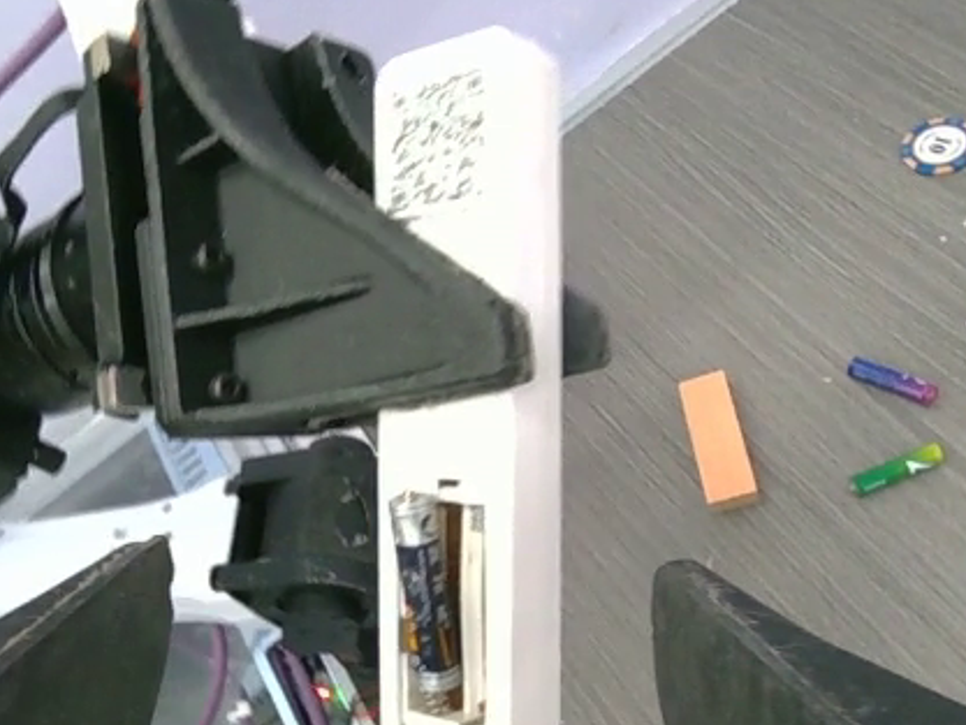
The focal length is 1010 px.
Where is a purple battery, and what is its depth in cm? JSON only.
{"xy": [874, 374], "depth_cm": 50.5}
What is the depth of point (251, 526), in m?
0.451
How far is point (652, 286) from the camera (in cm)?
59.7
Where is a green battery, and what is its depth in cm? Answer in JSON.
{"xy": [930, 455], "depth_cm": 47.6}
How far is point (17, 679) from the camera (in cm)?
9.6
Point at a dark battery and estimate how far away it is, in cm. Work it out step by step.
Location: (418, 508)
Opposite edges: (412, 495), (440, 706)
Span in the image = sqrt((440 - 412)^2 + (706 - 495)^2) = 213 px
Physical span: about 4.5 cm
Depth = focal length * physical span / span in the image = 1010 * 4.5 / 213 = 21.3 cm
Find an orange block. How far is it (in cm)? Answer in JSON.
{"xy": [719, 438], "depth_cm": 51.9}
